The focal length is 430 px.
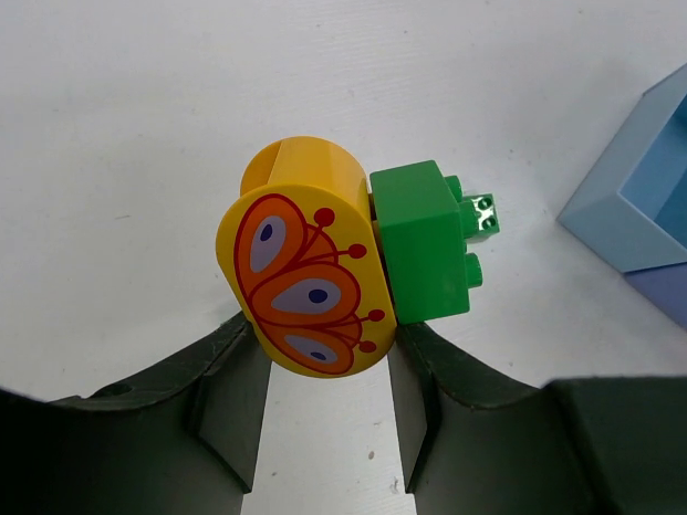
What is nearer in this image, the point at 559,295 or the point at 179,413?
the point at 179,413

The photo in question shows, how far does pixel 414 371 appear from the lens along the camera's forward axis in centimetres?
8.8

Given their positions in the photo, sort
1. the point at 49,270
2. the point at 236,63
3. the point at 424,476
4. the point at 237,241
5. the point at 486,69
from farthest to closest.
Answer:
the point at 486,69
the point at 236,63
the point at 49,270
the point at 237,241
the point at 424,476

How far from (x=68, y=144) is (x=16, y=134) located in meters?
0.037

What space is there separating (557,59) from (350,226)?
1.281 feet

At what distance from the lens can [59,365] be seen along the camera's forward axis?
0.969 feet

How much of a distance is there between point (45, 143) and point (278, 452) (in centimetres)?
28.4

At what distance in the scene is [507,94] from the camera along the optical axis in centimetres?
37.8

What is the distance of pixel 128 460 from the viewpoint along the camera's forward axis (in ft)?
0.179

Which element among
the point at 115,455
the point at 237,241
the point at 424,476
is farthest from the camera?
the point at 237,241

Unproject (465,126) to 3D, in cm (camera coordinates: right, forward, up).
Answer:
(10.3, 36.7, 11.1)

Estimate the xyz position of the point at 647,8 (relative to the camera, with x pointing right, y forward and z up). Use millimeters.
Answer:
(293, 414, 240)

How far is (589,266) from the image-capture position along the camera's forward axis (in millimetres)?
359

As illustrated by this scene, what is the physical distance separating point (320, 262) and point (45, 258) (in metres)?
0.288

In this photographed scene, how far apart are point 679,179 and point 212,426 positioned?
1.486ft

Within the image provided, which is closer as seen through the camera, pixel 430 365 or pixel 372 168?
pixel 430 365

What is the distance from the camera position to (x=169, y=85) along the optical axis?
34.0cm

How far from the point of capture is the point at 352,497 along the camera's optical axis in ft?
1.000

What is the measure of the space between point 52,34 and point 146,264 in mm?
198

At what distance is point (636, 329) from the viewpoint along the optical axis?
1.164 ft

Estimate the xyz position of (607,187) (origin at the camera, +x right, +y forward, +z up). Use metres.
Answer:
(0.194, 0.315, 0.052)

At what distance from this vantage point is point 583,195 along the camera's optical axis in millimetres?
347

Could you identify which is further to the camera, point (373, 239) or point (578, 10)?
point (578, 10)
